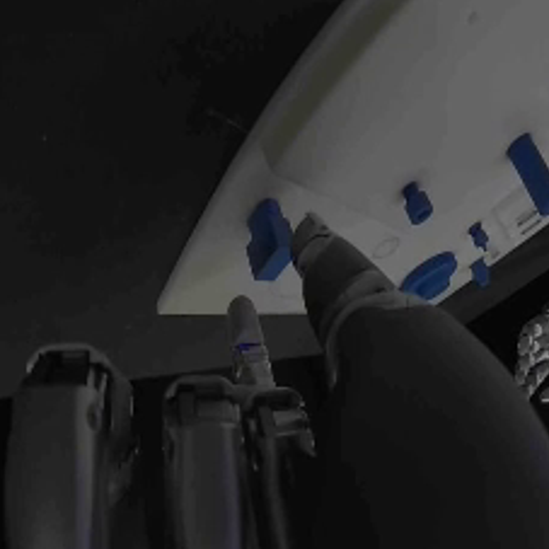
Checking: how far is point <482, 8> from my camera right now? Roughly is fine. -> approx. 9 centimetres
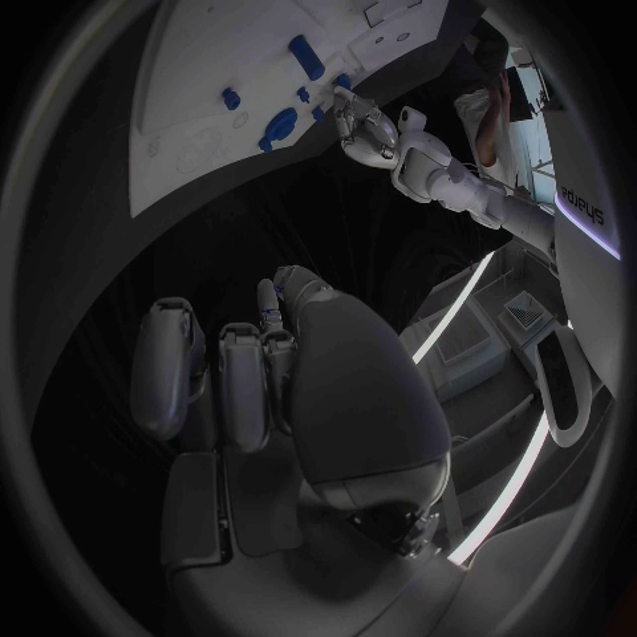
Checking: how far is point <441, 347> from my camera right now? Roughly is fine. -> approx. 207 centimetres
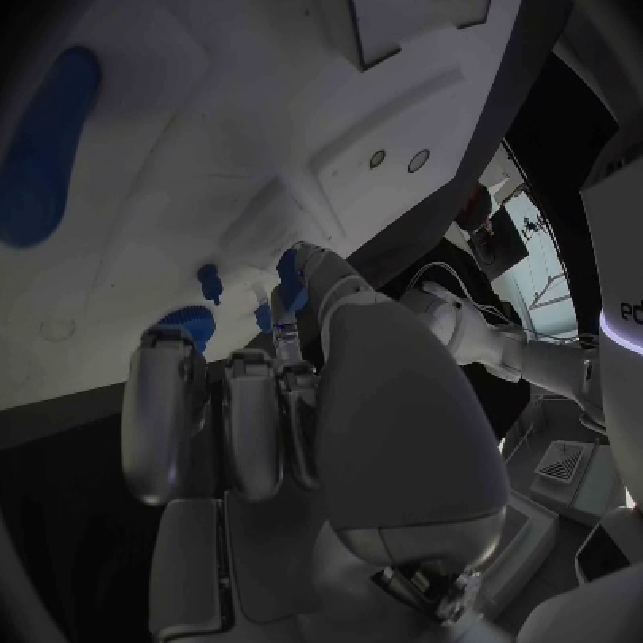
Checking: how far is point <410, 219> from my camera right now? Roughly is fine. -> approx. 29 centimetres
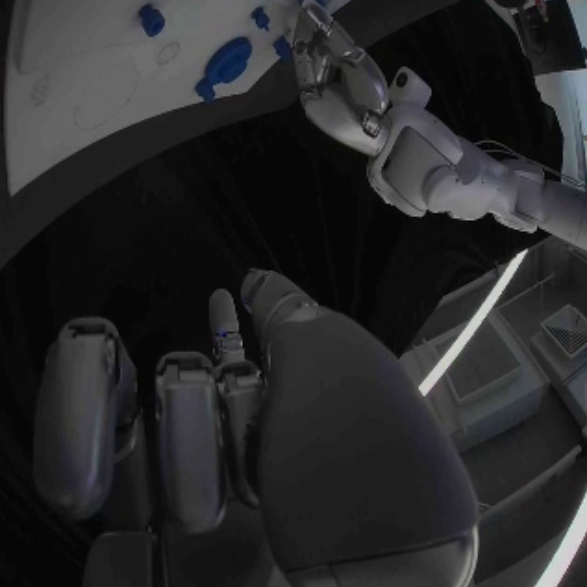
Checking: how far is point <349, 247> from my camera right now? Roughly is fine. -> approx. 105 centimetres
